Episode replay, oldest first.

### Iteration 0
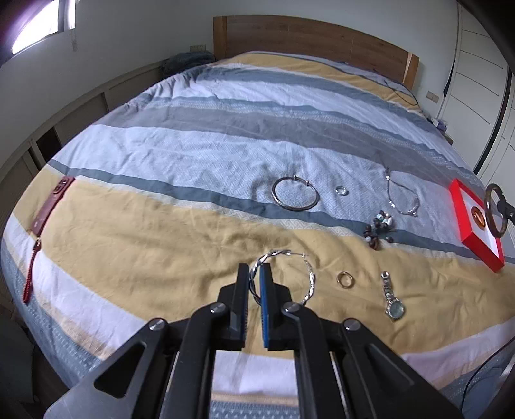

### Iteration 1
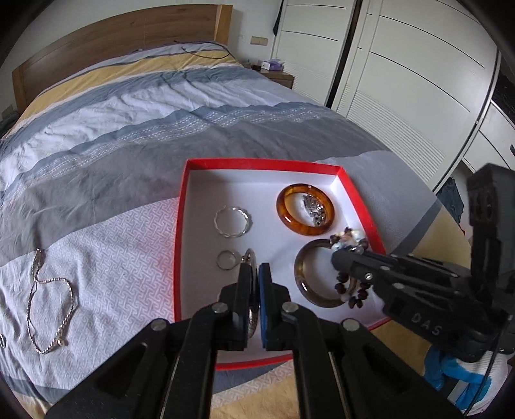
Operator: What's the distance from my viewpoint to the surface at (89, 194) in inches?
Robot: approximately 8.0 in
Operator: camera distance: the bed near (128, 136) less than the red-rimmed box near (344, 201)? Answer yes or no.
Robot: no
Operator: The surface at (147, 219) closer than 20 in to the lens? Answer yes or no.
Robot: yes
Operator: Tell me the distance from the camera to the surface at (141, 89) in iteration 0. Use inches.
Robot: approximately 46.8 in
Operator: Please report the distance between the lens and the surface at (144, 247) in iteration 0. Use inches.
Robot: approximately 8.5 in
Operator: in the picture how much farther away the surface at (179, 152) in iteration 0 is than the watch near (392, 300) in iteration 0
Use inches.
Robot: approximately 6.4 in
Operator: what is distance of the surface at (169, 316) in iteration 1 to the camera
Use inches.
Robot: approximately 5.7 in
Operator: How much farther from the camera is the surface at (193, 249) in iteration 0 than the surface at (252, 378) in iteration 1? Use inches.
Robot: 3.9 in
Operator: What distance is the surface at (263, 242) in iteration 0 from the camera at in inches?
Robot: approximately 9.2 in
